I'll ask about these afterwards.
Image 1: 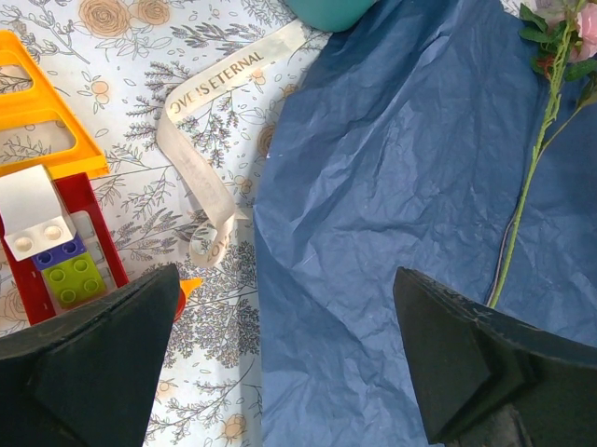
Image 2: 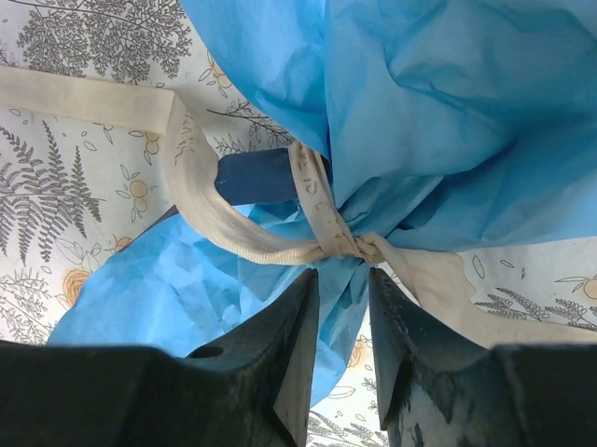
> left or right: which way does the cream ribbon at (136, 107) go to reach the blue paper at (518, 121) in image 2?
right
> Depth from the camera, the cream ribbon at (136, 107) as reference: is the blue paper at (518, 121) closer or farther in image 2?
closer
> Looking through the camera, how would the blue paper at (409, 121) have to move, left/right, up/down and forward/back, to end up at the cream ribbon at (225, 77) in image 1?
left: 178 mm, up: 32 mm, back: 32 mm
